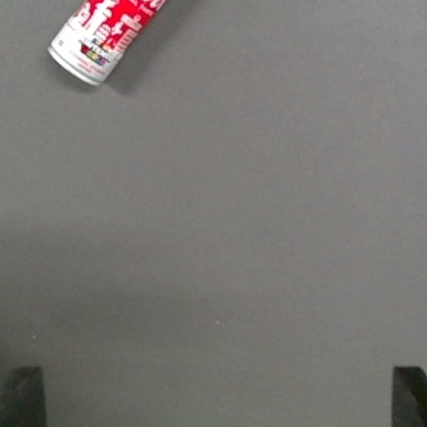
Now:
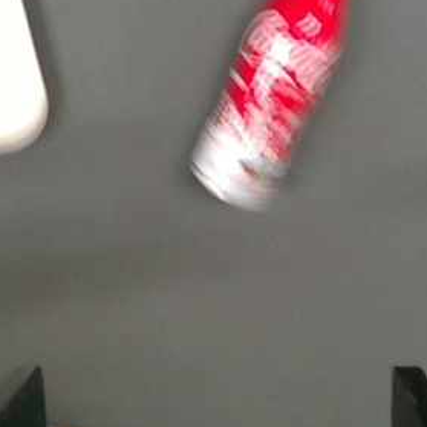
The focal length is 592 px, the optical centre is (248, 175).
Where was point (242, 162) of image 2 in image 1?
[82, 42]
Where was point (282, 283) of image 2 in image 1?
[99, 172]
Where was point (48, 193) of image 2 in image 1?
out of view
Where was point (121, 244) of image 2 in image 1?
out of view
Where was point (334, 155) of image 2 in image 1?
[164, 75]
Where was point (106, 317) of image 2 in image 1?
out of view
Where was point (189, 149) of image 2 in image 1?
[53, 34]
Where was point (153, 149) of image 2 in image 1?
[28, 29]
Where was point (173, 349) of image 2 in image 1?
out of view
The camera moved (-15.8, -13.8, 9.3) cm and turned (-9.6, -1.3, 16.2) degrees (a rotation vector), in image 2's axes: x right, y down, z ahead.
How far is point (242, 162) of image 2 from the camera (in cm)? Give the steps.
In image 1: (82, 42)
Lens distortion: small
With the camera's turn undone = (82, 42) rotated by (9.6, 1.3, -16.2) degrees = (43, -11)
Shift in x = 43 − 242 = -199 px
Pixels from centre = 43 − 248 = -205 px
Depth = (focal length × move right − pixels from centre × move ahead) ÷ shift = (592 × (-15.8) − (-205) × 9.3) ÷ (-199) = (-9353.6 − (-1906.5)) ÷ (-199) = -7447.1 ÷ (-199) = 37.4 cm
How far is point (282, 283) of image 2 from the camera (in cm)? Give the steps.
In image 1: (99, 172)
Lens distortion: small
With the camera's turn undone = (99, 172) rotated by (9.6, 1.3, -16.2) degrees = (103, 114)
Shift in x = 103 − 282 = -179 px
Pixels from centre = 103 − 248 = -145 px
Depth = (focal length × move right − pixels from centre × move ahead) ÷ shift = (592 × (-15.8) − (-145) × 9.3) ÷ (-179) = (-9353.6 − (-1348.5)) ÷ (-179) = -8005.1 ÷ (-179) = 44.7 cm
